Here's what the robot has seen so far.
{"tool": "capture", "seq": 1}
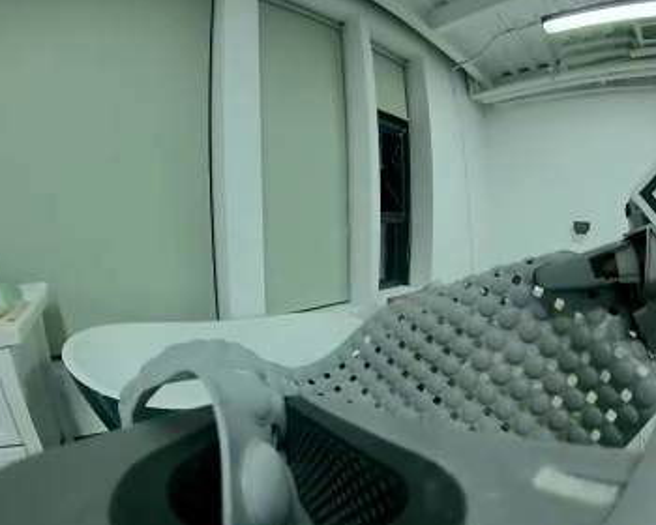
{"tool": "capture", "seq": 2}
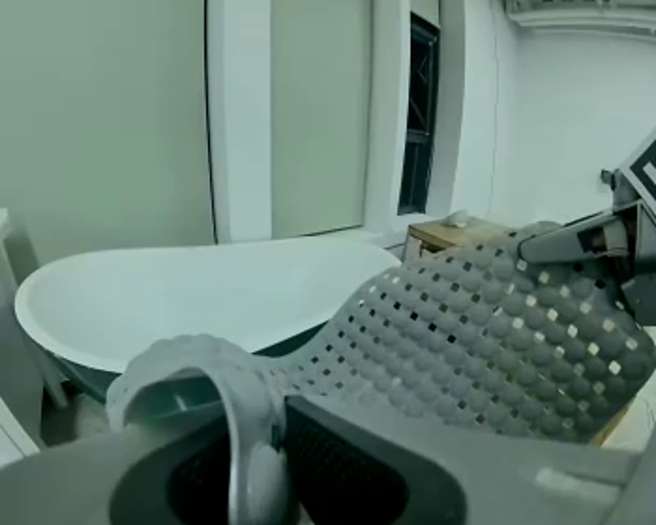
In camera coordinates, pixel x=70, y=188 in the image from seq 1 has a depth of 0.83m.
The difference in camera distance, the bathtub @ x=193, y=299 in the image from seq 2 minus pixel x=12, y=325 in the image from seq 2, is 0.42m.
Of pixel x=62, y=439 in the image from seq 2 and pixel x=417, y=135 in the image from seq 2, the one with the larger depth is pixel x=417, y=135 in the image from seq 2.
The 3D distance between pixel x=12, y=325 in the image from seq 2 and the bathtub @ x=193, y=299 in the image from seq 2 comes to 0.60m.
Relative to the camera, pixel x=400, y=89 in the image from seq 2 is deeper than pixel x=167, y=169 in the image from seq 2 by 0.40m.
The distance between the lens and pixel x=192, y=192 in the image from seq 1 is 1.20m.
